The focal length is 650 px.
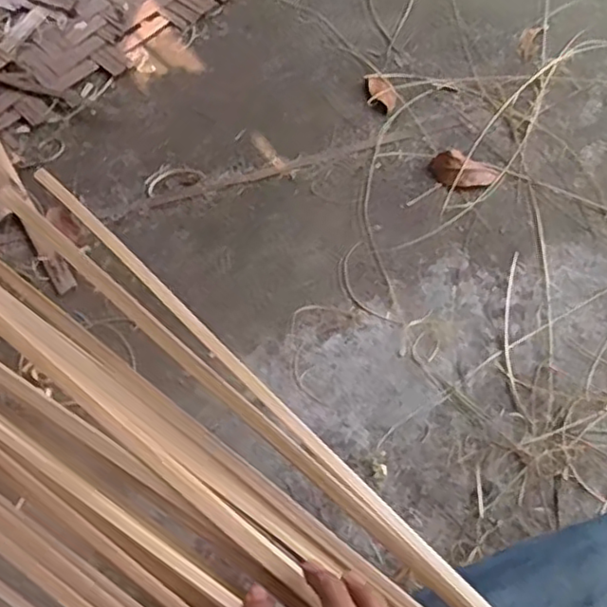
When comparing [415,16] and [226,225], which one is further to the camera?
[415,16]

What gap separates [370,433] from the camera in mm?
735

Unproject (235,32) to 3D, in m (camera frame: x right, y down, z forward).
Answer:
(-0.110, -0.441, 1.054)

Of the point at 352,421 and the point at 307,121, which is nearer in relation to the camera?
the point at 352,421

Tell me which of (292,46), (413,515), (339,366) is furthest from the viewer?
(292,46)

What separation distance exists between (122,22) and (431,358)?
758 mm

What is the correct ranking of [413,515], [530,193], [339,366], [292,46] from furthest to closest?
[292,46] → [530,193] → [339,366] → [413,515]

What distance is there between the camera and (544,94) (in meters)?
0.950

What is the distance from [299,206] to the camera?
2.923 feet

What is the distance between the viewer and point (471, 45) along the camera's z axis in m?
1.010

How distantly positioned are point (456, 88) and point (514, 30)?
0.152 metres

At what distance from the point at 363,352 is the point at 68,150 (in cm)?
53.6

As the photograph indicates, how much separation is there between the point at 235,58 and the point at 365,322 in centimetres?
50.4

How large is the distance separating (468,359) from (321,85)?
0.486 metres

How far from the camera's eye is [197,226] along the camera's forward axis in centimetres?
88.9

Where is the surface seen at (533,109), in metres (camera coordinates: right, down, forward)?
(0.334, -0.282, 0.941)

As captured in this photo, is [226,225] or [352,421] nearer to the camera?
[352,421]

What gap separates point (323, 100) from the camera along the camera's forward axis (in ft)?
3.203

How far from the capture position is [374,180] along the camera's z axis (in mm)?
900

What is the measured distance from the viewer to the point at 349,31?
103.7cm

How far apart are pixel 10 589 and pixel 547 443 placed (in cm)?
59.5

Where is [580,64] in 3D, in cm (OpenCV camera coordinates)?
(41.6, -35.9, 97.2)

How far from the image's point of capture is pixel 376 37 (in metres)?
1.030
